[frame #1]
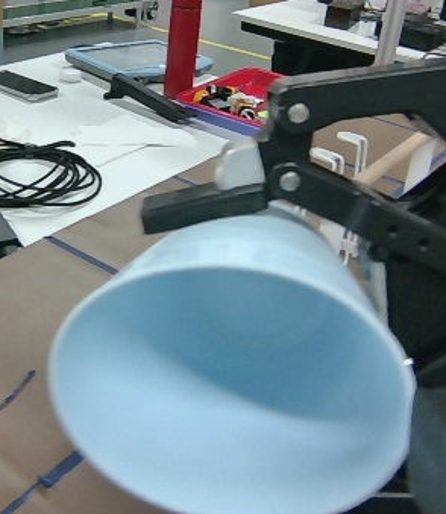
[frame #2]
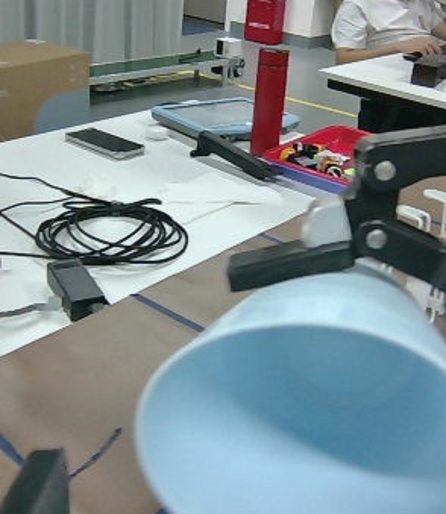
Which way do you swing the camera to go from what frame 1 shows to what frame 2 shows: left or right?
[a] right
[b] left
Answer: b
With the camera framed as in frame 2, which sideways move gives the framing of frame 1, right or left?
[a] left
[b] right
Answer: b
